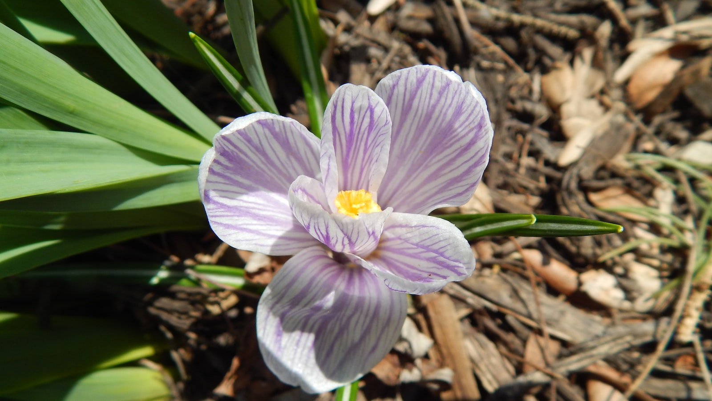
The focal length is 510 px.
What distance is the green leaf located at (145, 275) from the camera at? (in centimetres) 15.3
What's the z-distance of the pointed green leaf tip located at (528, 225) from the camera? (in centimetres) 11.2
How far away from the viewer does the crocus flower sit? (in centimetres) 11.4
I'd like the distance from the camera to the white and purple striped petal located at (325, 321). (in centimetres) 11.1
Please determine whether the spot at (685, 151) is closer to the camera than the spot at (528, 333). no
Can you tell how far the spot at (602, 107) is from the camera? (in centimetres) 20.7
